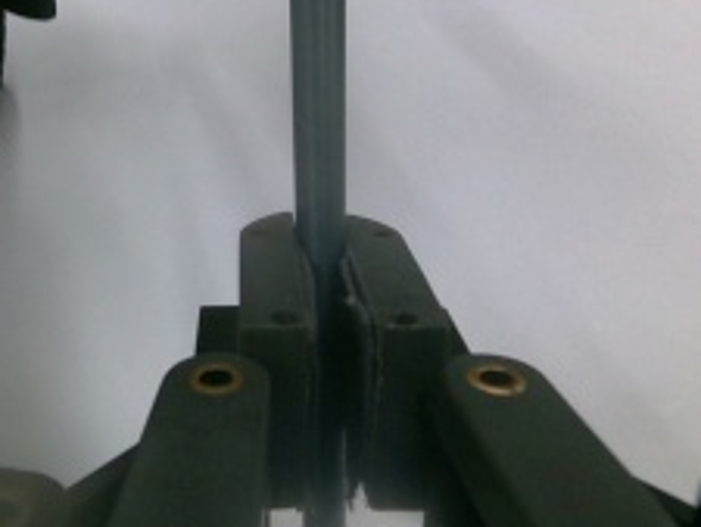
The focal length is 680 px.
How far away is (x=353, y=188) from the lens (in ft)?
0.86

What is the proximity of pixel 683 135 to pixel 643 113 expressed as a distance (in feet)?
0.06

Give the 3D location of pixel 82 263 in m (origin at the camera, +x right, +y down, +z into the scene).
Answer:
(-0.102, 0.000, 0.245)

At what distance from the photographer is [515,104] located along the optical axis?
287mm

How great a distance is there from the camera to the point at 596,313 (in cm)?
22.2

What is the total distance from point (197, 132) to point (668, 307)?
0.624 ft

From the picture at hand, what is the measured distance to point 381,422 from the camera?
0.08 m

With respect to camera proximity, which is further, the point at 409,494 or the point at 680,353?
the point at 680,353

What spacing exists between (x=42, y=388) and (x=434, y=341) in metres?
0.18

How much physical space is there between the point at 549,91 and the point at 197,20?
18.2 centimetres

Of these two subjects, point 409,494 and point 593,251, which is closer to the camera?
point 409,494

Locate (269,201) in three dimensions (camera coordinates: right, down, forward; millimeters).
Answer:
(-32, -24, 261)

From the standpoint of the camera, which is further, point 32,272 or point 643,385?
point 32,272

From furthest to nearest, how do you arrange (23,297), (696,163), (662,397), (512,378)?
(696,163)
(23,297)
(662,397)
(512,378)

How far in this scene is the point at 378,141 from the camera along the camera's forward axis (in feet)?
0.91

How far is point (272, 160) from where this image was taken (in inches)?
10.83

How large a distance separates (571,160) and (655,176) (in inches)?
1.11

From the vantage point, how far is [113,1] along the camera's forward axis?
367 millimetres

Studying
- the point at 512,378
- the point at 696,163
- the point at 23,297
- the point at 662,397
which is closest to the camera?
the point at 512,378

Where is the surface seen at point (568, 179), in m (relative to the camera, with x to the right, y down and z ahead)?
(0.078, -0.031, 0.259)

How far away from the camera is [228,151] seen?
281 millimetres

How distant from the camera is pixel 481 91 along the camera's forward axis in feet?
0.96

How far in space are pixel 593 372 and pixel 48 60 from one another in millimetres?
296
